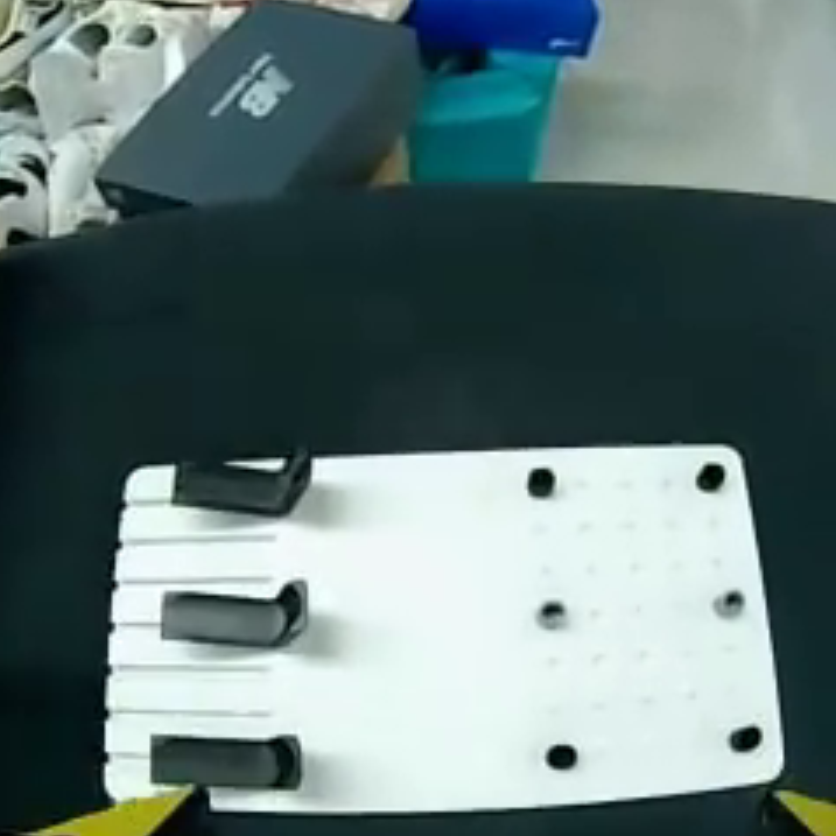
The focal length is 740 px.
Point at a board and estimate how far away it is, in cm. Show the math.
Pixel: (438, 634)
Opposite edges: (432, 452), (446, 812)
Size in the image = √((446 − 432)² + (812 − 452)²) = 360 px
True size ≈ 16.0 cm
Depth = focal length × true size ÷ size in the image = 740 × 16.0 ÷ 360 = 32.9 cm
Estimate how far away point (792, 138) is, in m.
1.540
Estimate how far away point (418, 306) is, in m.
0.379
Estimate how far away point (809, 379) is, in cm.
37.0
